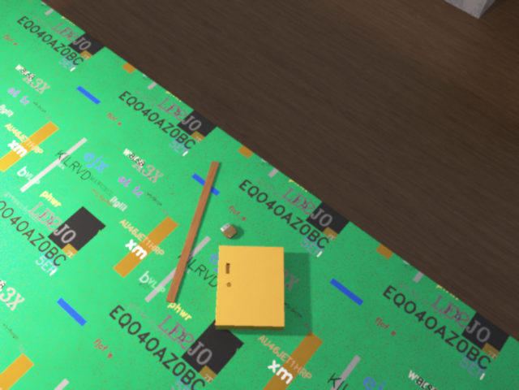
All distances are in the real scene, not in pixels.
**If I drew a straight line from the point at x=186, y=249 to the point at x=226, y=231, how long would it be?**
8.0 cm

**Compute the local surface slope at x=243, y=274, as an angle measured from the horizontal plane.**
0 deg

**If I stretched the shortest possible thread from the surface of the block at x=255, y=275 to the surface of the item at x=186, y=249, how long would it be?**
5.0 cm

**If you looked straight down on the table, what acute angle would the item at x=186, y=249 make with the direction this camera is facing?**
10 deg

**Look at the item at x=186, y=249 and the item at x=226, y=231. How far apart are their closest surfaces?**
4.1 cm

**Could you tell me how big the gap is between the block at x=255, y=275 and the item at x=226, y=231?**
2.3 cm

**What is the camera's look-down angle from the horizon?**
60 deg

